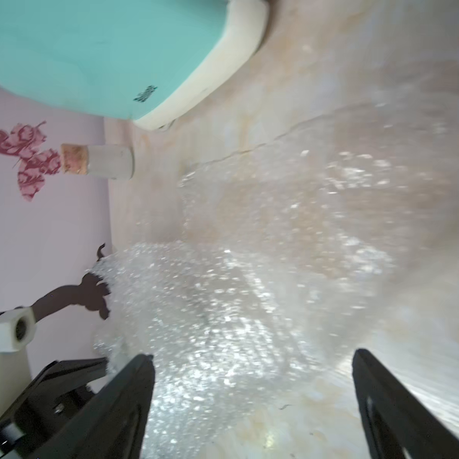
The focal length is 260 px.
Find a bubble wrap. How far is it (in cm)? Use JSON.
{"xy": [316, 215], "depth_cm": 18.8}
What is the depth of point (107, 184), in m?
0.739
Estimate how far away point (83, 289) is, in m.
0.706
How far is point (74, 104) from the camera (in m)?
0.306
